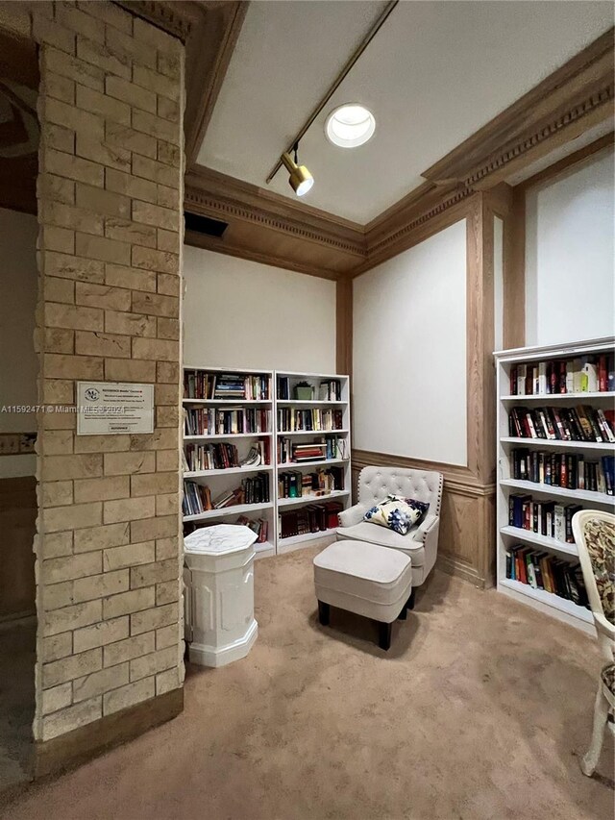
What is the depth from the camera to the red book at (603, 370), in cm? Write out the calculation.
Edges: (603, 354), (603, 392)
Actual span across the line of sight ≈ 23.5 cm
Apparent span = 392 - 354 = 38 px
Focal length ≈ 340 px
Depth = focal length · actual span / apparent span = 340 · 23.5 / 38 = 210.3 cm
